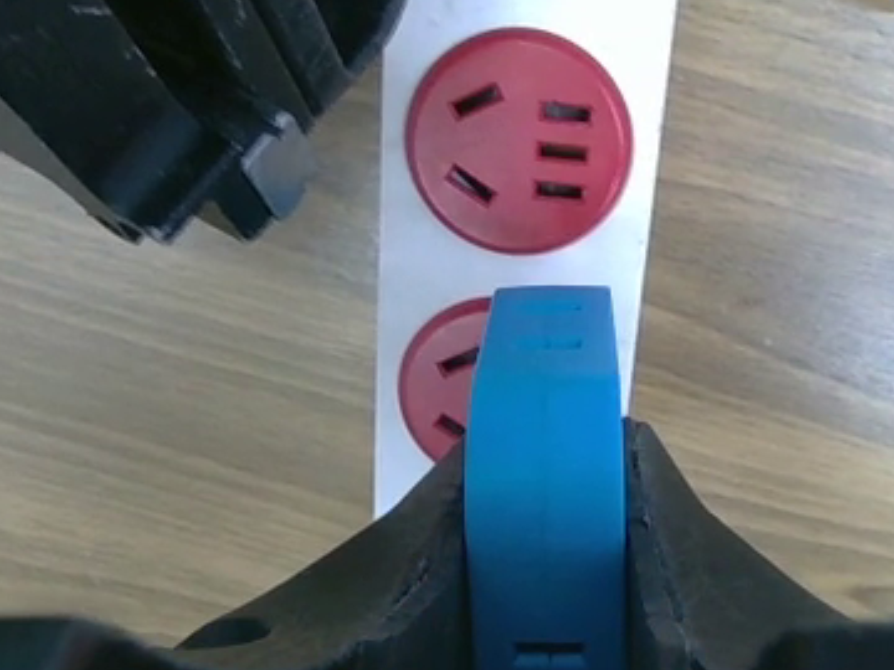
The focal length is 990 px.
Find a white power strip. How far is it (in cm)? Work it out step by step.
Location: (617, 6)
Opposite edges: (384, 98), (660, 132)
Size in the image = √((660 − 384)² + (132 − 98)²) = 278 px
Actual size ≈ 4.5 cm
Distance from the camera = focal length × actual size / size in the image = 990 × 4.5 / 278 = 16.0 cm
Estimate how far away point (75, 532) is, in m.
0.224
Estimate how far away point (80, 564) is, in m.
0.227
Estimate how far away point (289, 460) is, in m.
0.215
